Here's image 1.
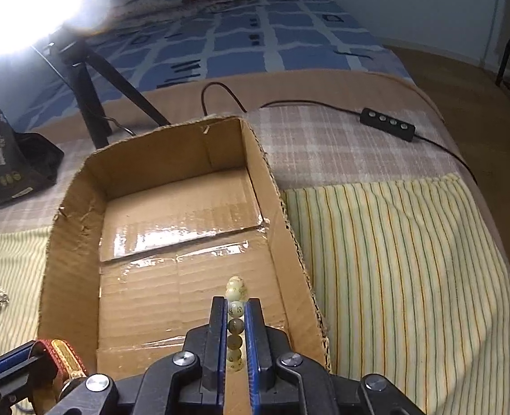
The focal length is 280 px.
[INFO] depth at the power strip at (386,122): 30 cm
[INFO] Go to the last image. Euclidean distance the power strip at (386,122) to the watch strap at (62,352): 37 cm
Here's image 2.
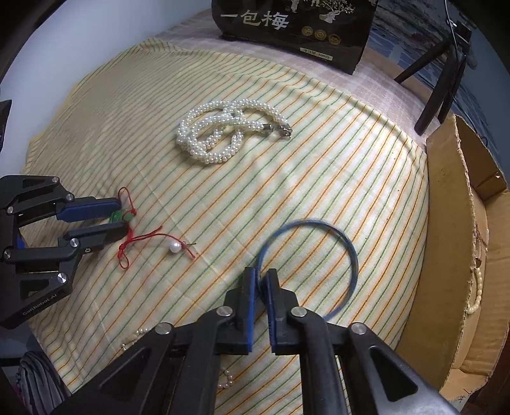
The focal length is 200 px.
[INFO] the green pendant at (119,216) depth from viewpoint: 13 cm
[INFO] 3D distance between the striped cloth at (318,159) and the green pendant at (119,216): 17 cm
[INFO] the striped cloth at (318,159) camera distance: 14 cm
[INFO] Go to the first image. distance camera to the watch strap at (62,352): 10 cm
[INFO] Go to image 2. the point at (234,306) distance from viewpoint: 8 cm
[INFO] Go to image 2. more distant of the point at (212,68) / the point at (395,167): the point at (212,68)
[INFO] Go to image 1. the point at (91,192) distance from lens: 24 cm
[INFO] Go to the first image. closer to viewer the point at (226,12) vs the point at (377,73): the point at (377,73)
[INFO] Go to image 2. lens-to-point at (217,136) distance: 15 cm
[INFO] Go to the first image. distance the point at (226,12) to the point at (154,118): 70 cm
